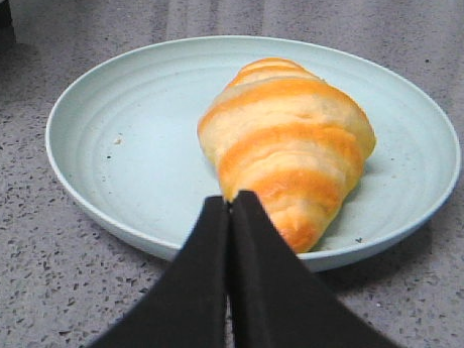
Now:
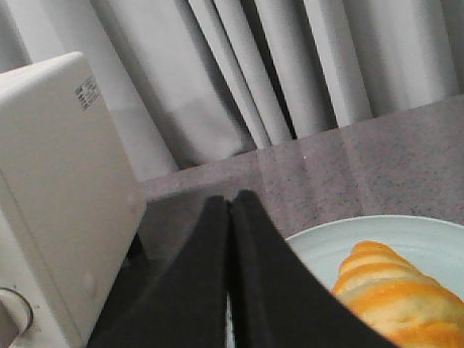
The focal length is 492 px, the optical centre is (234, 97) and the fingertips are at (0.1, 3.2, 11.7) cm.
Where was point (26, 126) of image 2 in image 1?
out of view
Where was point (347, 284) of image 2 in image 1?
[246, 78]
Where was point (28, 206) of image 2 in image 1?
out of view
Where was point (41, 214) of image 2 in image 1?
out of view
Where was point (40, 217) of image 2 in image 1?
out of view
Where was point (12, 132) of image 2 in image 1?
out of view
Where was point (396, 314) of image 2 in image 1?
[297, 108]
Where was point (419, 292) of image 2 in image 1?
[328, 93]
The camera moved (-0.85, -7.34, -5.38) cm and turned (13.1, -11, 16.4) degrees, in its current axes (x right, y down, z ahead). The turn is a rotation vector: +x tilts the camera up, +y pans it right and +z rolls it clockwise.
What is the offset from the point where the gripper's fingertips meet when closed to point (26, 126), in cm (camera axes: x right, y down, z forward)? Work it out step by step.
Same point in image 1: out of view, so can't triangulate
Depth by eye ≈ 33.9 cm
Right of the camera = (x - centre x) * depth / focal length = (26 - 234) * 33.9 / 492 = -14.3 cm
Down from the camera = (y - centre y) * depth / focal length = (126 - 97) * 33.9 / 492 = 2.0 cm
Offset = (right, down, depth) - fingertips = (-14.3, 2.0, 33.9) - (0.1, 3.2, 11.7) = (-14.4, -1.2, 22.2) cm
If I closed now, would that point be between the fingertips? no
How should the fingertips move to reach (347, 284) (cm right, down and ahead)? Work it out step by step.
Same point in image 1: (246, 78)
Lens distortion: small
Without the rotation = (246, 78) rotated by (-13.1, 11, -16.4) degrees = (353, 175)
Shift in y = 175 - 284 = -109 px
Pixels from centre = 175 - 97 = 78 px
Depth = (focal length * move down - pixels from centre * move ahead) / shift = (492 * (-7.34) - 78 * (-5.38)) / (-109) = (-3611.28 - (-419.64)) / (-109) = -3191.64 / (-109) = 29.3 cm
Right of the camera = (x - centre x) * depth / focal length = (347 - 234) * 29.3 / 492 = 6.7 cm
Down from the camera = (y - centre y) * depth / focal length = (284 - 97) * 29.3 / 492 = 11.1 cm
Offset = (right, down, depth) - fingertips = (6.7, 11.1, 29.3) - (0.1, 3.2, 11.7) = (6.6, 7.9, 17.6) cm
If I closed now, would that point be between the fingertips? no
